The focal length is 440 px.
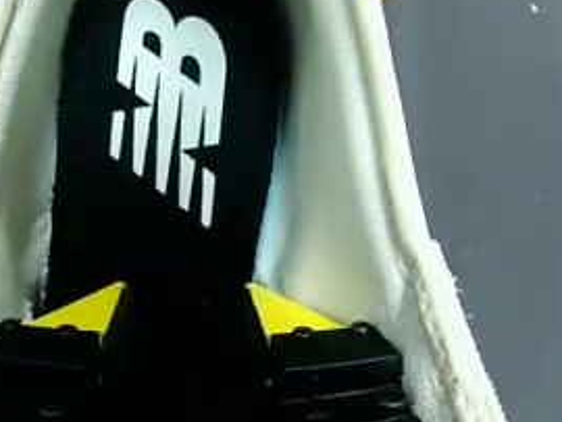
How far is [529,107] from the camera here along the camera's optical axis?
0.170 metres

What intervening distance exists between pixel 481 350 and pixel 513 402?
0.148 ft

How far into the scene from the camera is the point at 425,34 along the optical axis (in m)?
0.158

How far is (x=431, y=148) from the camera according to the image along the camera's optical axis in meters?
0.162

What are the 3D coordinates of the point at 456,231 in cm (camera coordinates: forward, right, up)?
(16.7, 7.0, -1.0)

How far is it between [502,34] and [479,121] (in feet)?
0.138

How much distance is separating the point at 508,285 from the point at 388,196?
0.417 ft

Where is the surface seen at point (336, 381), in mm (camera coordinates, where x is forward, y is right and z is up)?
(83, 12, -34)

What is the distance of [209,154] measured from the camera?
0.113 m

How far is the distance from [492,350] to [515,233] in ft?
0.169

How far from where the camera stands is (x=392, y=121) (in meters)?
0.078

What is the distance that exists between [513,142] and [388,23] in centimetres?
7.4

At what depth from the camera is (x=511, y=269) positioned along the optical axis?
17.4cm

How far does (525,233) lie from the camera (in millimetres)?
174

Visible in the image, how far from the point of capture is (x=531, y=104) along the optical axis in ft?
0.557

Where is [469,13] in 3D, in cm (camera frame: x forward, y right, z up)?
(16.1, 8.4, 7.7)

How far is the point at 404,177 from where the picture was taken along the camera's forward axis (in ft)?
0.272

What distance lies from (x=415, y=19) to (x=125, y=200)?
127 mm
